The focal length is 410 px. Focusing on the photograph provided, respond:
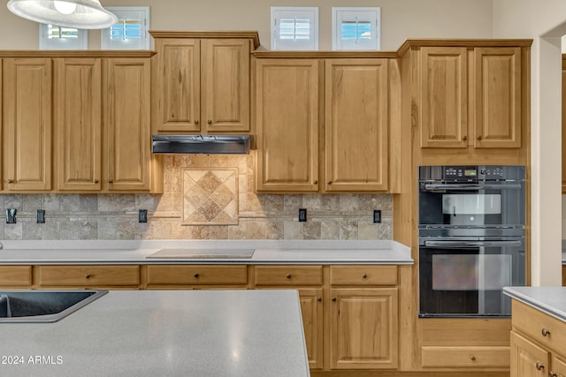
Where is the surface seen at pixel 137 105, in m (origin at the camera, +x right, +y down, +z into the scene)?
(-1.15, -0.66, 3.27)

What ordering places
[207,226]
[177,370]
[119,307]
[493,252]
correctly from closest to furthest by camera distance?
1. [177,370]
2. [119,307]
3. [493,252]
4. [207,226]

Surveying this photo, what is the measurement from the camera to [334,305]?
302cm

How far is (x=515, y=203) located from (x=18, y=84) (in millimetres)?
3875

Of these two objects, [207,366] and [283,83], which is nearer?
[207,366]

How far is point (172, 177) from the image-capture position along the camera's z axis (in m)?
3.59

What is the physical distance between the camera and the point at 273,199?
3.59 m

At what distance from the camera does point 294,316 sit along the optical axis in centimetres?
148

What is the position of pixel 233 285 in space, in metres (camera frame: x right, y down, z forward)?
(-0.36, 0.71, 3.01)

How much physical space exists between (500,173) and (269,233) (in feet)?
6.06

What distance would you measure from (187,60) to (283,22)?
0.93 m

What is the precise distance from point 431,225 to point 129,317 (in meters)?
2.24

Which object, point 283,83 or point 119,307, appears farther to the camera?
point 283,83

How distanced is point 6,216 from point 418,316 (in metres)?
3.49

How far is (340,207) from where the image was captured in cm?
358

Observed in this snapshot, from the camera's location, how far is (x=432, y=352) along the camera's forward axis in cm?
297

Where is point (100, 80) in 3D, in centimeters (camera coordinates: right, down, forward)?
(-144, -85, 327)

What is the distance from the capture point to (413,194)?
3.01 meters

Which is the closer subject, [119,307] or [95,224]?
[119,307]

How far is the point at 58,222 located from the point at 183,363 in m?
3.07

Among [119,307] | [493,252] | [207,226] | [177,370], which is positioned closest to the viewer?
[177,370]

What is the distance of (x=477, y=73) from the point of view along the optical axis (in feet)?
9.80

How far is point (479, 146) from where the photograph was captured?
297 centimetres
